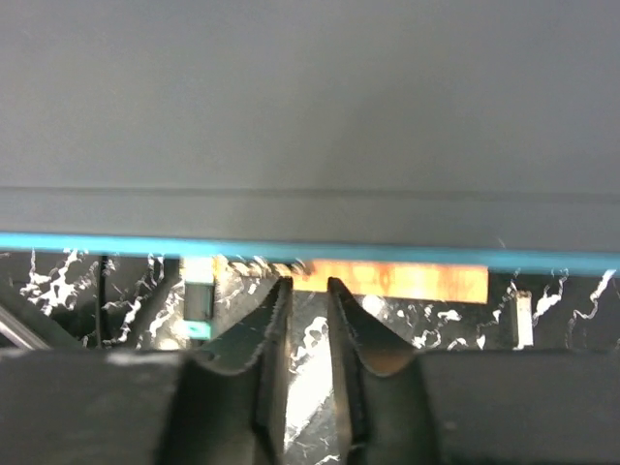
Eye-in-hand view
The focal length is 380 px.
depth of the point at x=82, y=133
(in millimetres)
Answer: 128
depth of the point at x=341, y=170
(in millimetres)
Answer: 116
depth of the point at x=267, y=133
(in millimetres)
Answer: 119
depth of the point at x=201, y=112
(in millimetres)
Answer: 122
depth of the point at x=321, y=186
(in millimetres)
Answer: 116
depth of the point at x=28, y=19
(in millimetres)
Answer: 133
